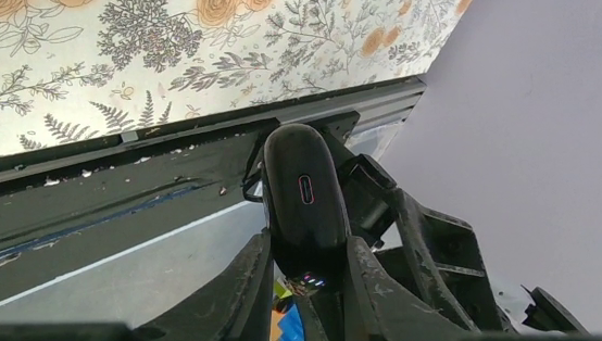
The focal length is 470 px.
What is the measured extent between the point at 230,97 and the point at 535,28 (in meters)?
0.496

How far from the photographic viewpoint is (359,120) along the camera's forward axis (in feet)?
2.148

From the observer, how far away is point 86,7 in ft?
0.881

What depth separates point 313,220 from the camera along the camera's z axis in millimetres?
131

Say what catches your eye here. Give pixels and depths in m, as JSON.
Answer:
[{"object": "charging case", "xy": [305, 190], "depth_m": 0.133}]

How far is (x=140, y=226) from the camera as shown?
1.493 ft

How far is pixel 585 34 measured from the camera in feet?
2.092

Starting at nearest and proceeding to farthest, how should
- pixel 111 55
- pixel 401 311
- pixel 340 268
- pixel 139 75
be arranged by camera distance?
pixel 401 311 → pixel 340 268 → pixel 111 55 → pixel 139 75

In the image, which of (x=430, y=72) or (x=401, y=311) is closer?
(x=401, y=311)

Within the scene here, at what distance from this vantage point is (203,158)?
458mm

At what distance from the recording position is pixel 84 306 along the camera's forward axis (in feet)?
1.583

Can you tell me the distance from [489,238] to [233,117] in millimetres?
551

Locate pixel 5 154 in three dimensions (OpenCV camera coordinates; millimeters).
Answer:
(-185, -10, 296)

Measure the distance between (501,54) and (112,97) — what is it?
0.599 meters

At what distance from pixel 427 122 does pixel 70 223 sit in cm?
61.6

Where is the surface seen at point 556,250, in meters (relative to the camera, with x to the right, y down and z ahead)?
(0.411, 0.128, 0.734)

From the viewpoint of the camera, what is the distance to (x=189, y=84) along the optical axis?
376 mm

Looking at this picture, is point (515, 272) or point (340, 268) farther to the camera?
point (515, 272)
